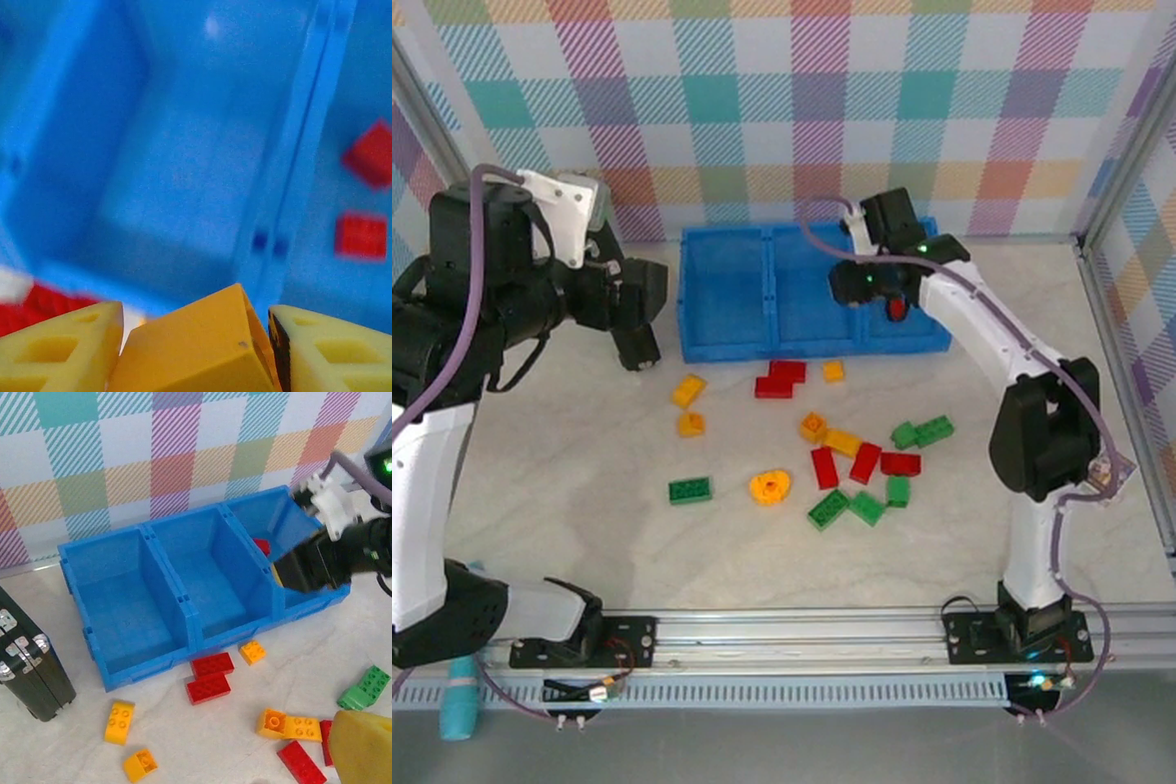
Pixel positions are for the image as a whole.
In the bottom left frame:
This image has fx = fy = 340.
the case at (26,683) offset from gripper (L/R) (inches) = left 5.7
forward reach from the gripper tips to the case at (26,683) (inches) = 9.1
